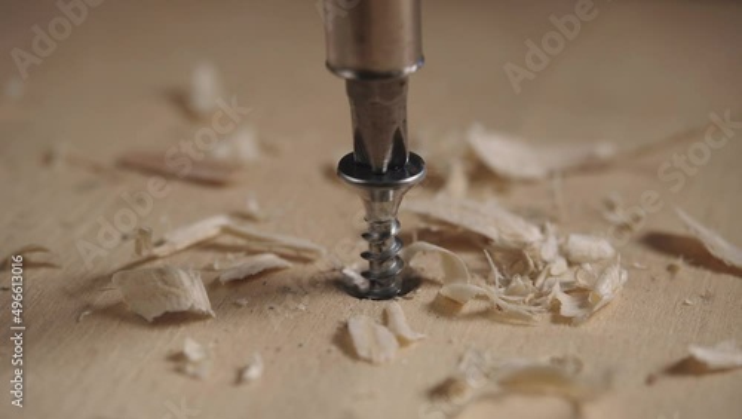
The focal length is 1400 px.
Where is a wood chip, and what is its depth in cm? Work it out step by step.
Pixel: (236, 231)
Edges: (165, 234), (324, 248)
Span in pixels = √((324 − 165)² + (248 − 234)²) = 160 px
True span ≈ 1.4 cm
Depth = focal length × true span / span in pixels = 1400 × 1.4 / 160 = 12.2 cm
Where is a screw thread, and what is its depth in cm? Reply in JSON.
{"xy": [383, 254], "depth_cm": 11.7}
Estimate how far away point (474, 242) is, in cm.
12.7
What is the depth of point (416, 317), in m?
0.115
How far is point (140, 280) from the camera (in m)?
0.117
